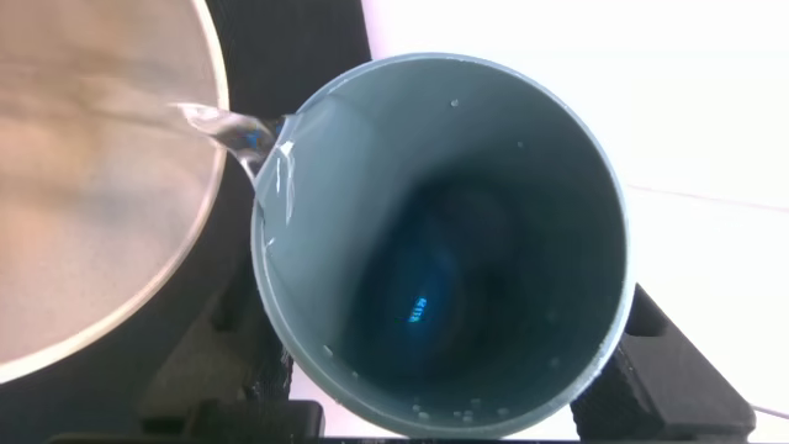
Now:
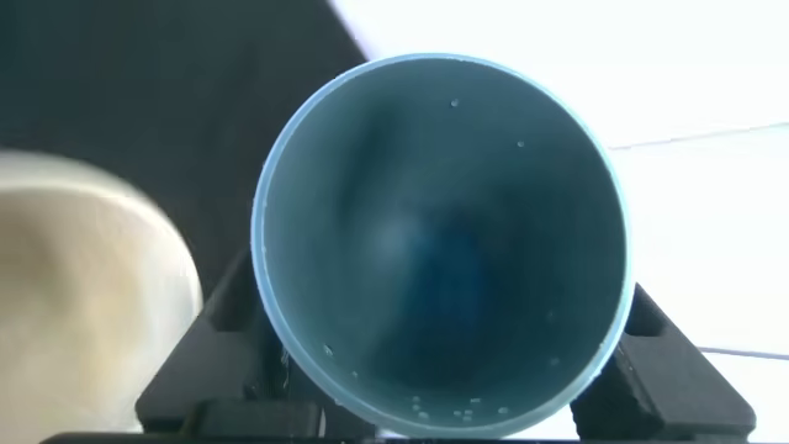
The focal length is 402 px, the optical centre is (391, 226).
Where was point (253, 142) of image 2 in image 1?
[225, 20]
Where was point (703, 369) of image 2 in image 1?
on the gripper
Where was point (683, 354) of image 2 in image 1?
on the gripper
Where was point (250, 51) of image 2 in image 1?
out of view
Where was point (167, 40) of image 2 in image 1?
out of view
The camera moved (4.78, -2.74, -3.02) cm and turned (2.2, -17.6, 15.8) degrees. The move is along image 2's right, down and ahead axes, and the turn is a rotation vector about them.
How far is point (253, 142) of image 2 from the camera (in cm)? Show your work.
Match in image 1: (225, 20)
Lens distortion: small
Corrected for the turn = (225, 20) rotated by (-2.2, 17.6, -15.8) degrees = (316, 87)
Parallax in x = 316 − 253 = 63 px
Pixels from centre = 316 − 391 = -75 px
Depth = (focal length × move right − pixels from centre × move ahead) ÷ parallax = (402 × 4.78 − (-75) × (-3.02)) ÷ 63 = (1921.56 − 226.5) ÷ 63 = 1695.06 ÷ 63 = 26.9 cm
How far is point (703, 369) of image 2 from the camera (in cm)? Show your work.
Match in image 1: it moves with the camera, so can't triangulate
Estimated depth ≈ 7.4 cm
